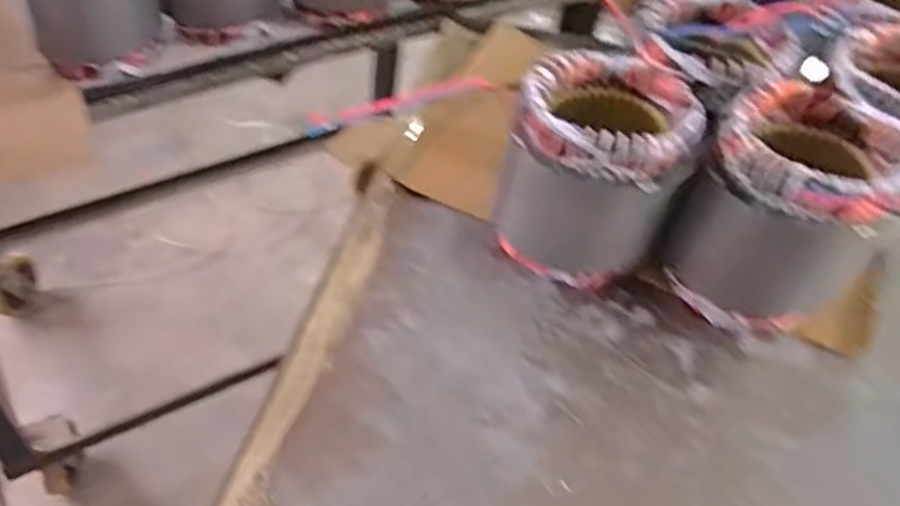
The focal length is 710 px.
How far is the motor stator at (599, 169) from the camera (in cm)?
65.6
